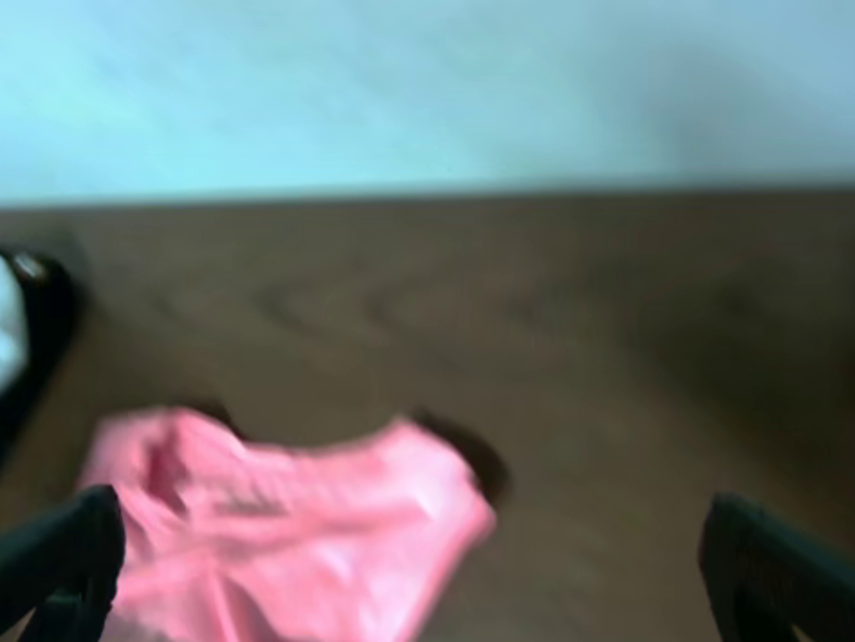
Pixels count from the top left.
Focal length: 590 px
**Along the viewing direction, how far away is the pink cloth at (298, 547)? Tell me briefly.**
Looks like 0.358 metres.

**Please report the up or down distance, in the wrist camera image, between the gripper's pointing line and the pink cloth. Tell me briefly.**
0.204 metres down in the tool frame.

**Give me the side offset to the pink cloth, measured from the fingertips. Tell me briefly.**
It comes to 0.070 metres left.

